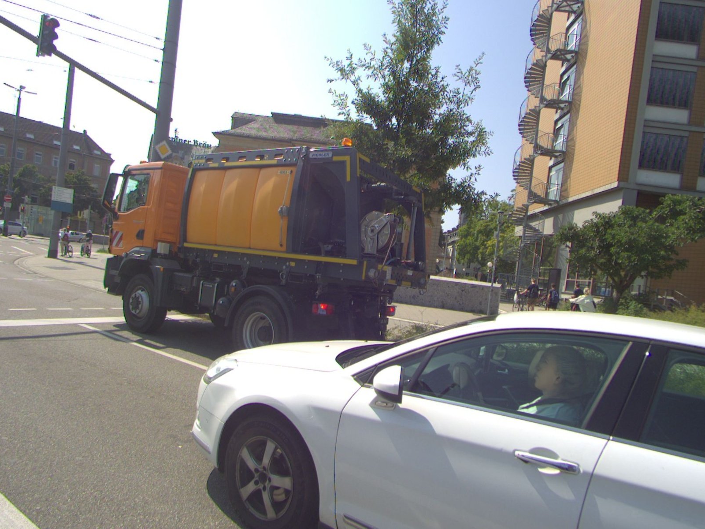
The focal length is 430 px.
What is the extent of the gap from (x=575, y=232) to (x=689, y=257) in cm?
618

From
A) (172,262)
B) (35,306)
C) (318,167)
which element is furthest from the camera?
(35,306)

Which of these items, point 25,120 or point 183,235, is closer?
point 183,235

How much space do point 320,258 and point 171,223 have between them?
3.81 meters

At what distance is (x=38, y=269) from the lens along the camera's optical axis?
17657mm

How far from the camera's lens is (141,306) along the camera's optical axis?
758cm

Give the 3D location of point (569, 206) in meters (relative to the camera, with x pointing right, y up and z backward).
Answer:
(15.84, 4.10, -31.79)

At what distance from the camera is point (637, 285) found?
28359mm

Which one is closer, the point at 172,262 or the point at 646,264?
the point at 172,262

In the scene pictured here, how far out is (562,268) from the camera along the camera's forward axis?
31665 mm

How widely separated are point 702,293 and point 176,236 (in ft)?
87.6

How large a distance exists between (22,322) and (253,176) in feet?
15.3

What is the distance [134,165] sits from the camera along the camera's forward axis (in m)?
8.30

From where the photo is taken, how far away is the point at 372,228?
5938 millimetres

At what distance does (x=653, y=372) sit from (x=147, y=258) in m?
7.54

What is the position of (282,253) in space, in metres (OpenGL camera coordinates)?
(-0.96, 0.14, -5.95)

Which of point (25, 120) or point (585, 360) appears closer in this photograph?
point (585, 360)

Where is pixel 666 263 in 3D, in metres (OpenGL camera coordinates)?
(14.98, 0.05, -20.71)

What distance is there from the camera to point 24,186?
77587 mm

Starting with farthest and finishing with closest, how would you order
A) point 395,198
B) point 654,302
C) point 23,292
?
1. point 654,302
2. point 23,292
3. point 395,198

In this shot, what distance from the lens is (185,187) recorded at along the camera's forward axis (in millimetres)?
8145

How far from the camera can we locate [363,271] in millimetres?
5192

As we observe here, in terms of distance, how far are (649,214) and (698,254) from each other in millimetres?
3734
